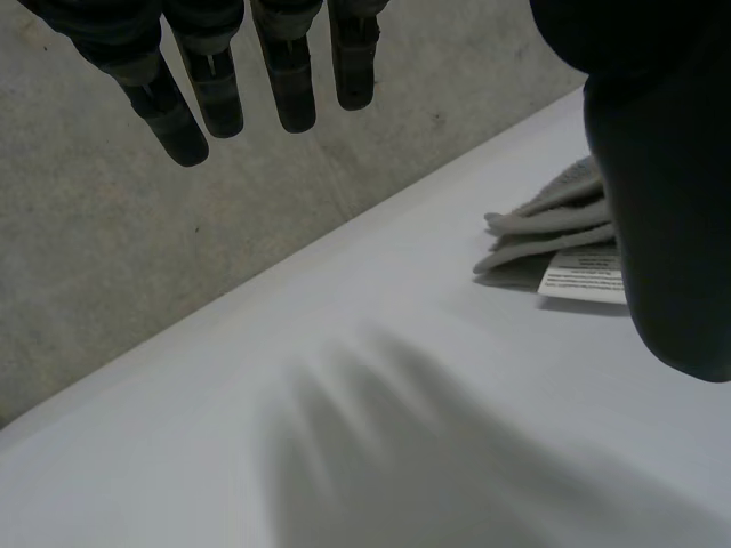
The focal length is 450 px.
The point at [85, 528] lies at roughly 10 inches from the camera.
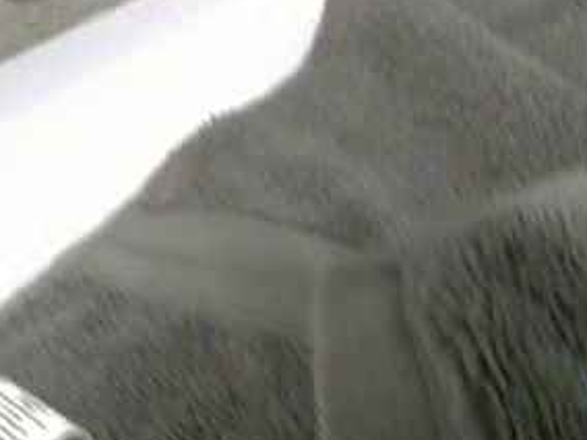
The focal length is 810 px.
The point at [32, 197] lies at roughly 15 inches from the camera.
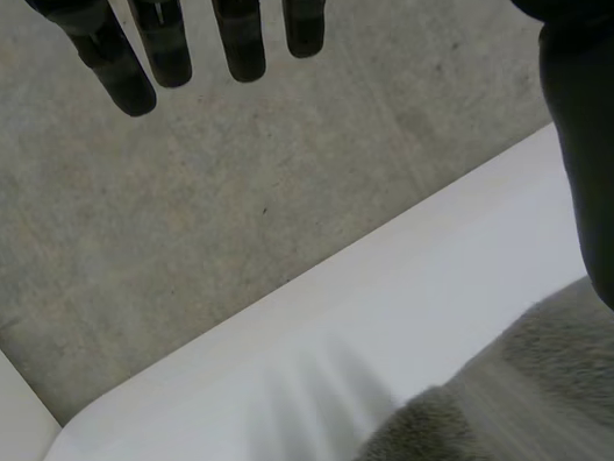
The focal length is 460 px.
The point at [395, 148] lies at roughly 25 inches from the camera.
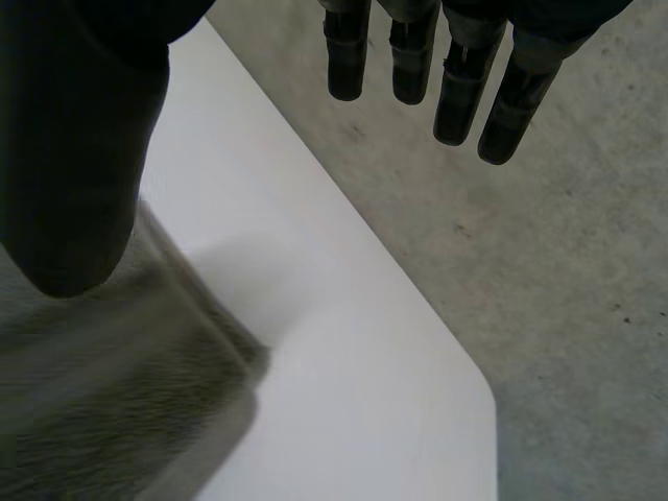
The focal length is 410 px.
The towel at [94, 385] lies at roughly 8 inches from the camera.
